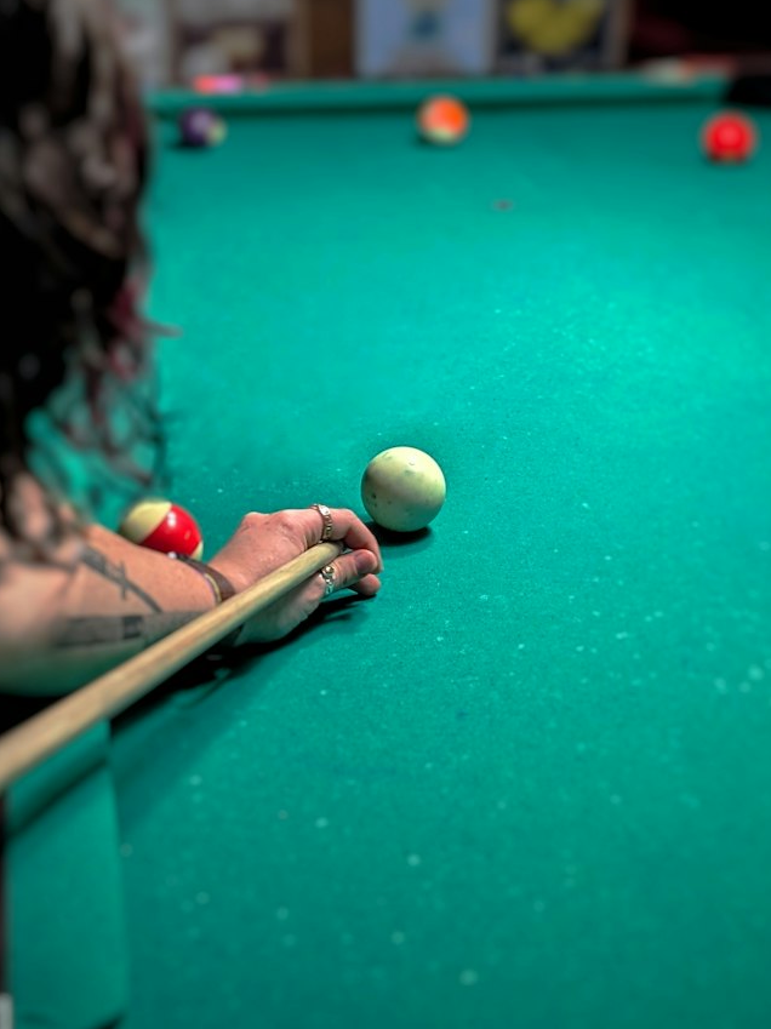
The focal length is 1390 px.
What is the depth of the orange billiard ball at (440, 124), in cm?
300.6
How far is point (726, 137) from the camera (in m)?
2.77
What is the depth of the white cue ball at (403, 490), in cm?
133.2
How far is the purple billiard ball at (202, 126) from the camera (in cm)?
295.3
